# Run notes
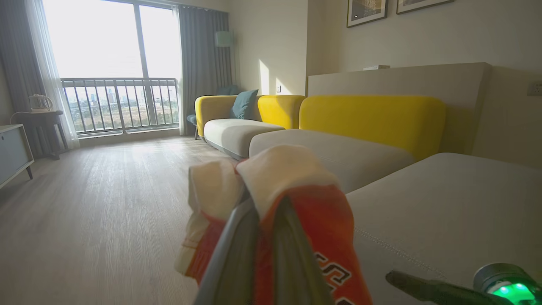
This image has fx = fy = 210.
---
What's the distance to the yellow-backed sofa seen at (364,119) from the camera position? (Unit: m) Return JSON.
{"result_m": 1.50}
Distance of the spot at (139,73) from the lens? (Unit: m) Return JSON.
{"result_m": 3.09}
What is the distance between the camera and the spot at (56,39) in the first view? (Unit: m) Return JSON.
{"result_m": 2.47}
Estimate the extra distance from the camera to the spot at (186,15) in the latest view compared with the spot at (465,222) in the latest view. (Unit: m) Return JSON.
{"result_m": 2.63}
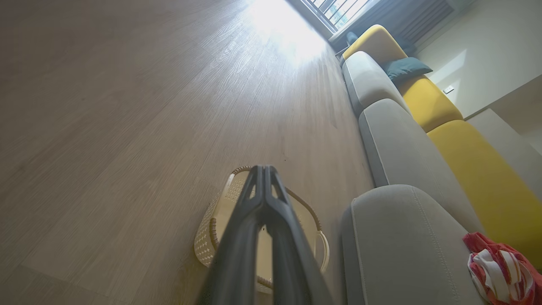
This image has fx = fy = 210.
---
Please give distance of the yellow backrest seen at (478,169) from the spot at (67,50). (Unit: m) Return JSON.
{"result_m": 2.17}
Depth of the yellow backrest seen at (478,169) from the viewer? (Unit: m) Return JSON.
{"result_m": 1.33}
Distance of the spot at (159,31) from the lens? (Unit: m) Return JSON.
{"result_m": 0.85}
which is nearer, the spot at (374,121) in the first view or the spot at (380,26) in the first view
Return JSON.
{"result": "spot at (374,121) in the first view"}
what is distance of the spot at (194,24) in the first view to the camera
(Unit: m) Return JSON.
{"result_m": 3.22}
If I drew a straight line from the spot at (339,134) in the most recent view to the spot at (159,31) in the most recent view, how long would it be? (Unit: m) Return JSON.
{"result_m": 1.19}
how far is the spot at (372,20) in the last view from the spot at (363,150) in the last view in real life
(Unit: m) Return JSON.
{"result_m": 2.54}
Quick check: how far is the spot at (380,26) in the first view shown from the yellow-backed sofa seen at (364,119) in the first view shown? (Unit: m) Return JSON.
{"result_m": 1.05}
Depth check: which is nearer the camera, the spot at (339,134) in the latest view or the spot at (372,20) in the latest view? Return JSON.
{"result": "spot at (339,134) in the latest view"}
